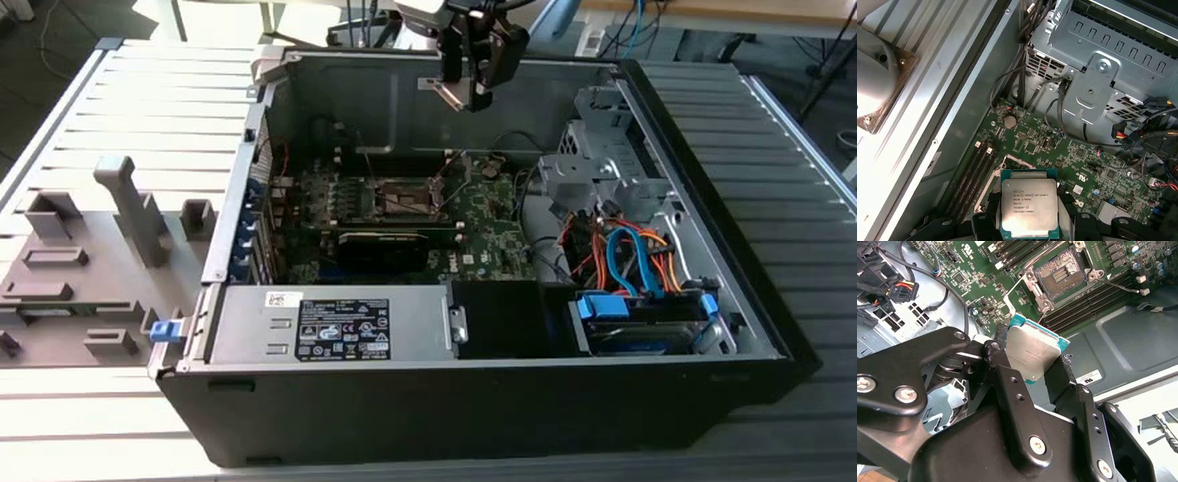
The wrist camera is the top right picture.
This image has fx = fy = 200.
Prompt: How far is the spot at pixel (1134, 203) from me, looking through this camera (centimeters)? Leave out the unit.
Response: 30.9

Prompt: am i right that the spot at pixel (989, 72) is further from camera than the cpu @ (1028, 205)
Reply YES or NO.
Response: YES

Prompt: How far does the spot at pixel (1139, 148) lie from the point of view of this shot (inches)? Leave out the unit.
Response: 12.4

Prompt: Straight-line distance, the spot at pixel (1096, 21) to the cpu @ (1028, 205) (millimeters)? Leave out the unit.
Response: 240

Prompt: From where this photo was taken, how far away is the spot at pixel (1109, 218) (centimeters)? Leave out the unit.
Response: 30.1

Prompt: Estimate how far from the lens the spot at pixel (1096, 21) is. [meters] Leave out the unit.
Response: 0.254

